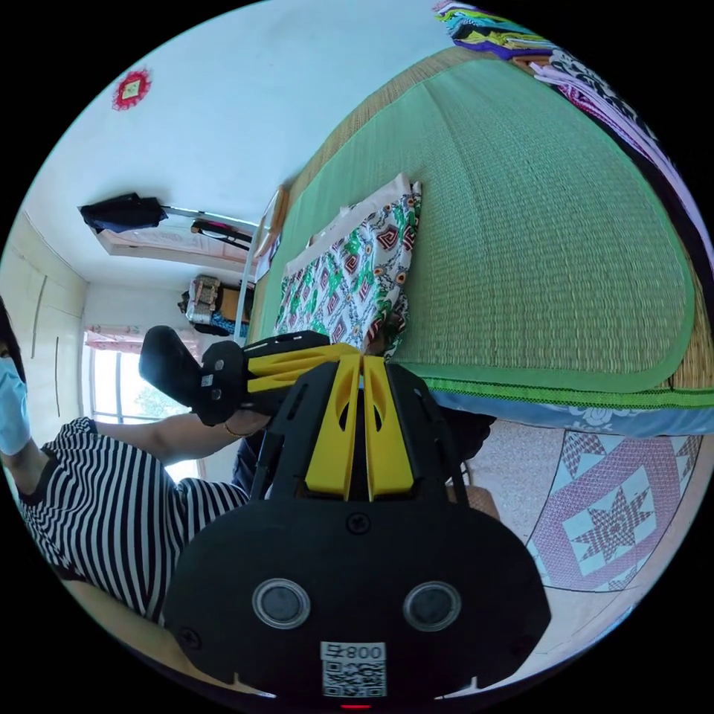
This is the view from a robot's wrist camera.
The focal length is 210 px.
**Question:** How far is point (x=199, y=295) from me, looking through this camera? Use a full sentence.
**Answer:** Measured from the camera, point (x=199, y=295) is 230.7 cm away.

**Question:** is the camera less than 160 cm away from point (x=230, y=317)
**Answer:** No

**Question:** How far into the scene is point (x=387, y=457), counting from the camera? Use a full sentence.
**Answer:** As far as I can tell, point (x=387, y=457) is 6.8 cm from the camera.

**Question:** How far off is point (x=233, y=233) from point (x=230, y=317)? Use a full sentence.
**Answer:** The real-world distance between point (x=230, y=317) and point (x=233, y=233) is approximately 167.8 cm.

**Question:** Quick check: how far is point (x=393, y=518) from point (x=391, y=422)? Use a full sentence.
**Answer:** Point (x=393, y=518) and point (x=391, y=422) sit about 3.9 cm from each other.

